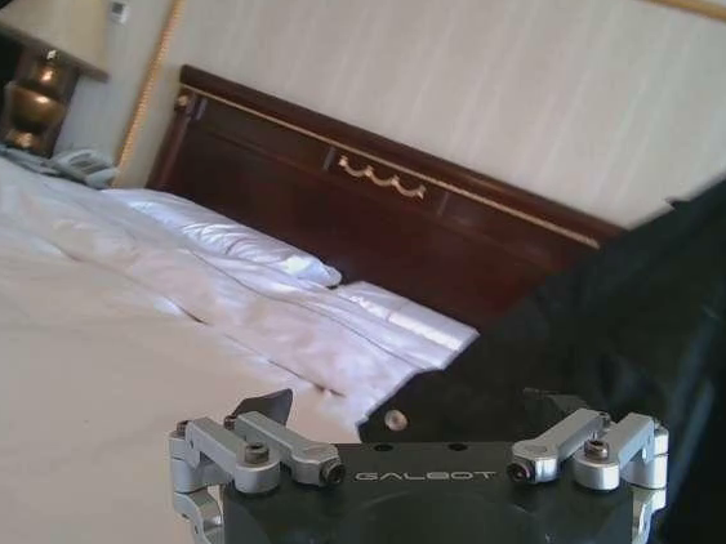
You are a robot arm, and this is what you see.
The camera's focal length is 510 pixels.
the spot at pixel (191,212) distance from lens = 186 centimeters
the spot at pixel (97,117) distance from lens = 237 centimeters
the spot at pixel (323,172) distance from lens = 200 centimeters
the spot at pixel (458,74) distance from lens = 191 centimeters
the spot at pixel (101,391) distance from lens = 56 centimeters
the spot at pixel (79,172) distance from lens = 204 centimeters
